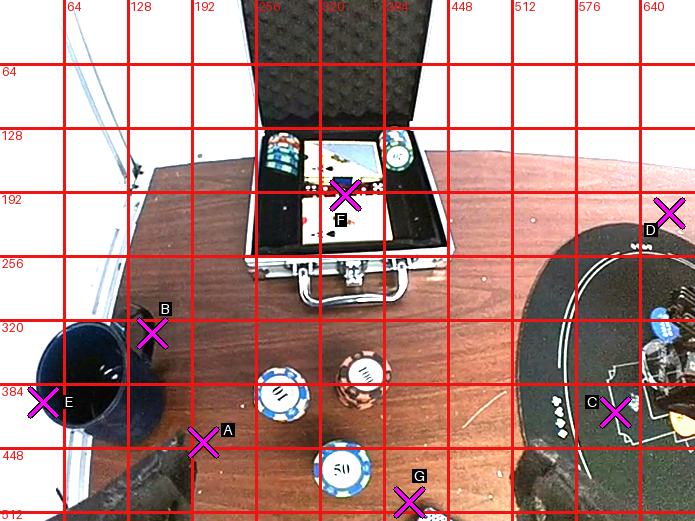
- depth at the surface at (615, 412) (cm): 31
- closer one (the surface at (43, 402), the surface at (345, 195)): surface at (43, 402)
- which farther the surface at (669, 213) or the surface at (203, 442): surface at (669, 213)
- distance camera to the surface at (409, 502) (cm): 27
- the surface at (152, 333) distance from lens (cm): 32
